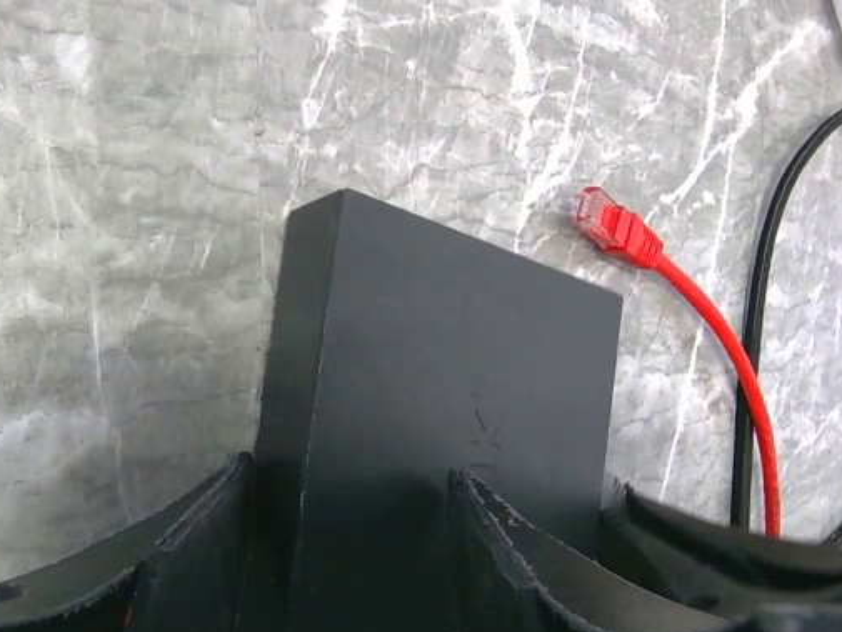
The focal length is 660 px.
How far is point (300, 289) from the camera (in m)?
0.15
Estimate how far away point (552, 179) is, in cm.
21.0
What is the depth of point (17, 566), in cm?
12.7
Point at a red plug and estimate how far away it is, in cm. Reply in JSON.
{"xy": [612, 225], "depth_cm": 21.0}
